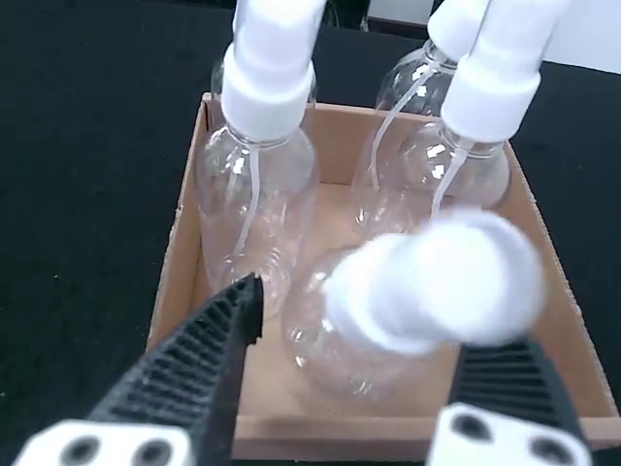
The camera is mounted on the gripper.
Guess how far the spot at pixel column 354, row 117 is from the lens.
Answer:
Relative to the camera, the spot at pixel column 354, row 117 sits at a depth of 0.227 meters.
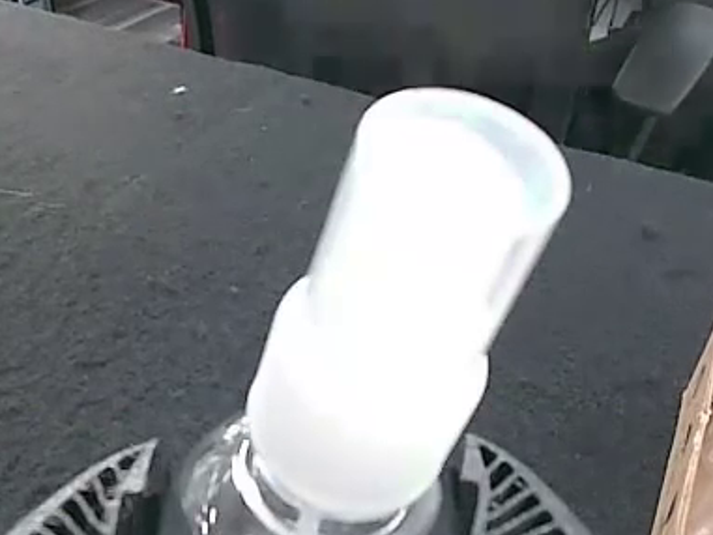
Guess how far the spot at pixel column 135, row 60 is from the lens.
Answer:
Relative to the camera, the spot at pixel column 135, row 60 sits at a depth of 0.542 meters.
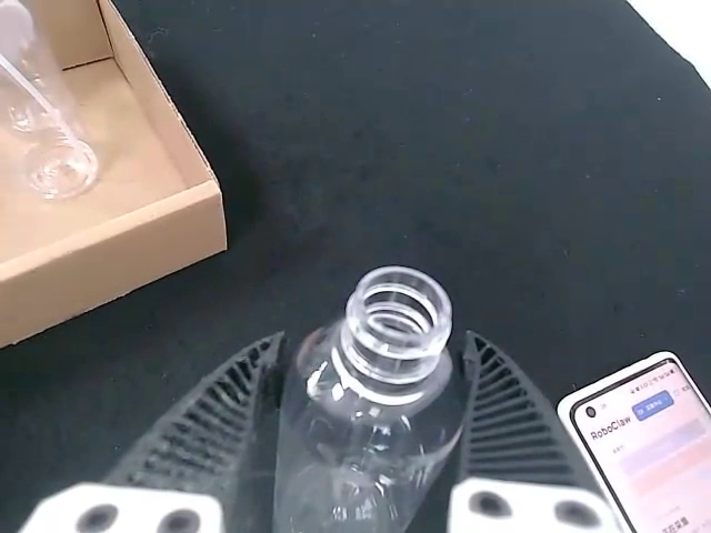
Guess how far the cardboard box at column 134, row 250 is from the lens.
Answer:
Relative to the camera, the cardboard box at column 134, row 250 sits at a depth of 0.209 meters.
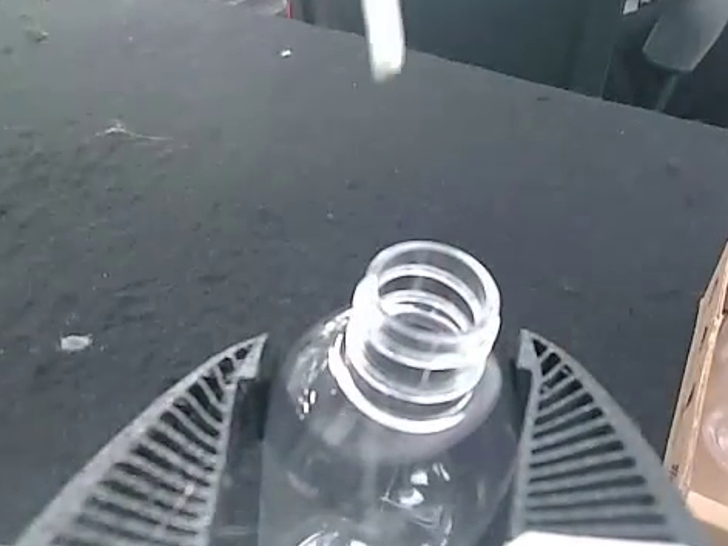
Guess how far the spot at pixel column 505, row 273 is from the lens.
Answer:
Relative to the camera, the spot at pixel column 505, row 273 sits at a depth of 0.327 meters.
